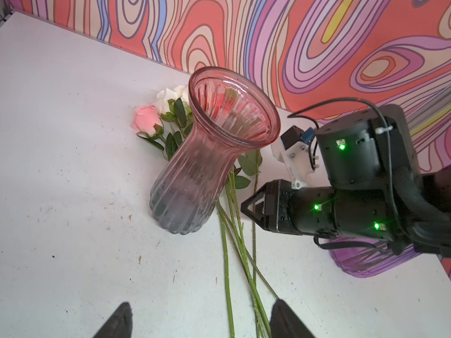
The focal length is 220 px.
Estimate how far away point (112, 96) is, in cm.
45.4
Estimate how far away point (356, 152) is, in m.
0.201
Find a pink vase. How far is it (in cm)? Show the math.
Pixel: (236, 117)
Opposite edges: (190, 232), (244, 77)
Apparent size = √((244 − 190)² + (232 − 77)²) = 164 px
Physical size ≈ 20.7 cm
Distance from the camera = focal length × physical size ÷ apparent size = 220 × 20.7 ÷ 164 = 27.8 cm
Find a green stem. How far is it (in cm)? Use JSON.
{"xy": [223, 225], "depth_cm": 39.2}
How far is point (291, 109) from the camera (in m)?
0.724
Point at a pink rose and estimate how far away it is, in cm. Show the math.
Pixel: (146, 115)
Opposite edges: (135, 115), (161, 124)
Apparent size = √((161 − 135)² + (124 − 115)²) = 28 px
Physical size ≈ 5.0 cm
Distance from the camera = focal length × physical size ÷ apparent size = 220 × 5.0 ÷ 28 = 39.3 cm
